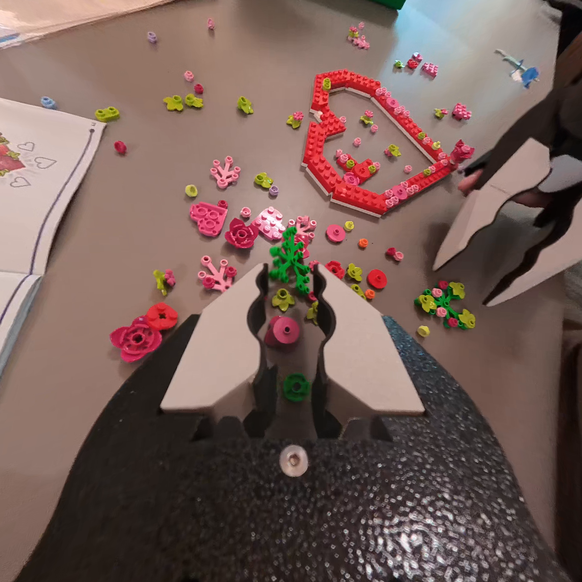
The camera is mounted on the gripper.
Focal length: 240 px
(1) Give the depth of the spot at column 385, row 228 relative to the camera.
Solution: Roughly 8.6 in.
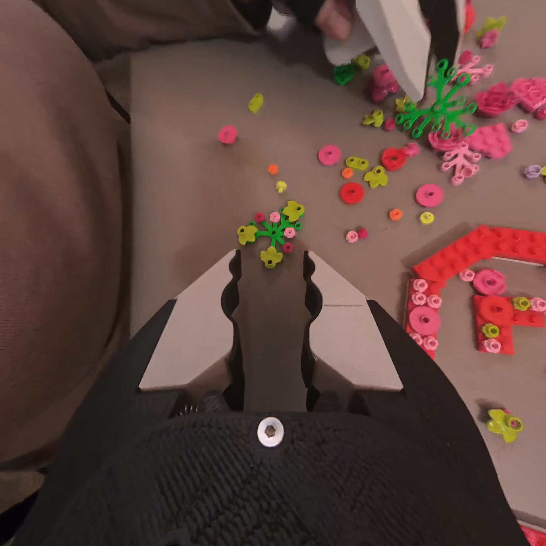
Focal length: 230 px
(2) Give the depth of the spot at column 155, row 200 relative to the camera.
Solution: Roughly 7.5 in.
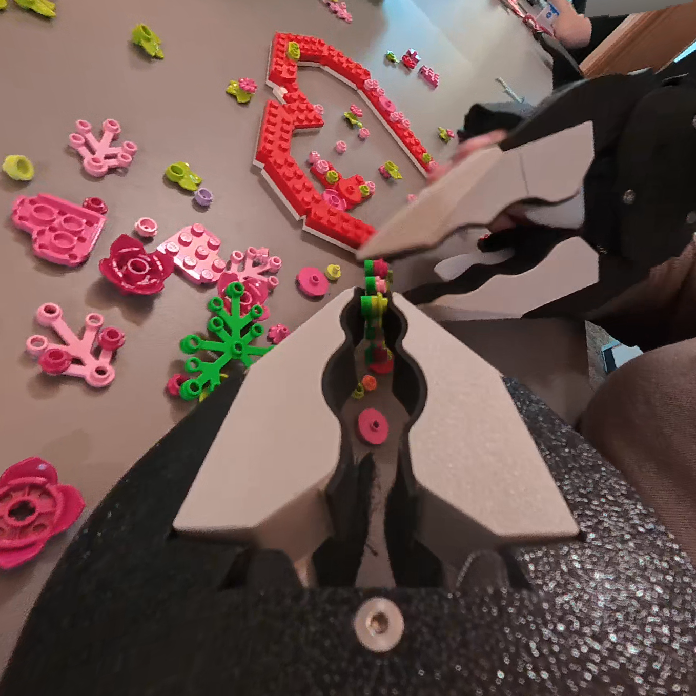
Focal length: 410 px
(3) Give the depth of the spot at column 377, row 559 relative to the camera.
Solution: Roughly 6.2 in.
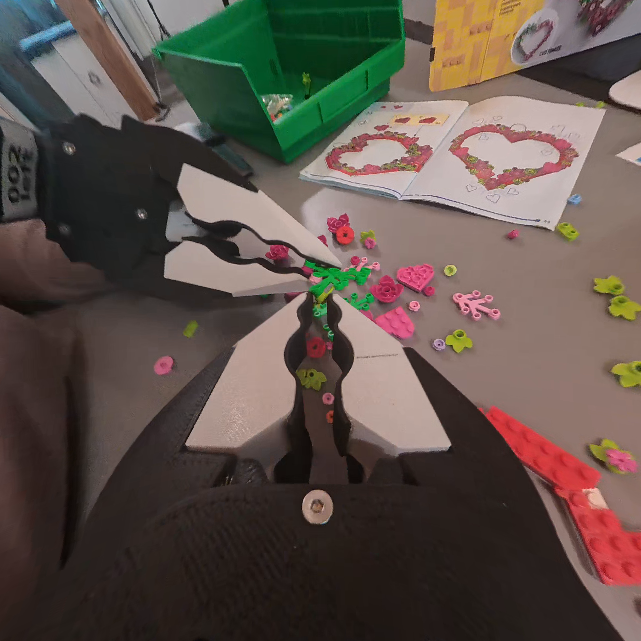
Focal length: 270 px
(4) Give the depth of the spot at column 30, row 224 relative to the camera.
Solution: Roughly 9.3 in.
